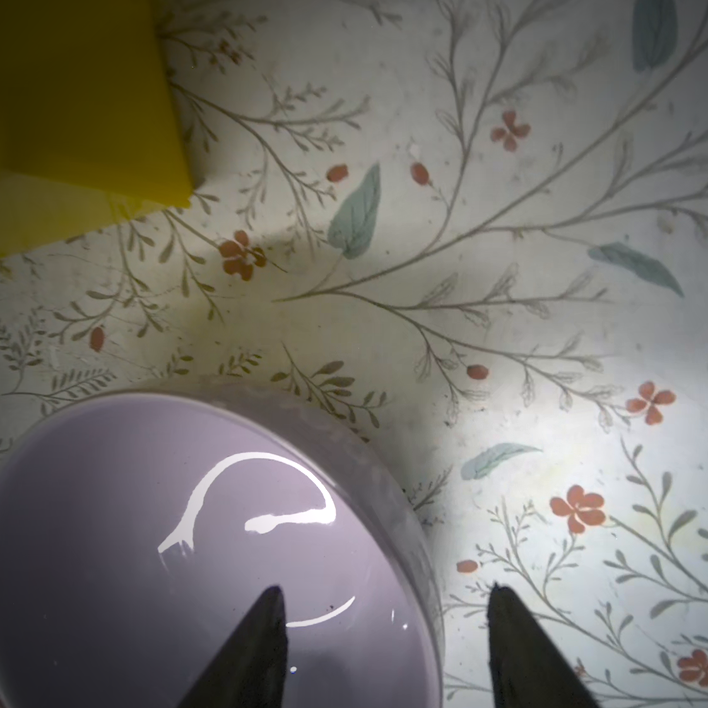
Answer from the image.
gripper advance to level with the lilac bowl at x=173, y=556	73 mm
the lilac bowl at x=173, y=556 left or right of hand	left
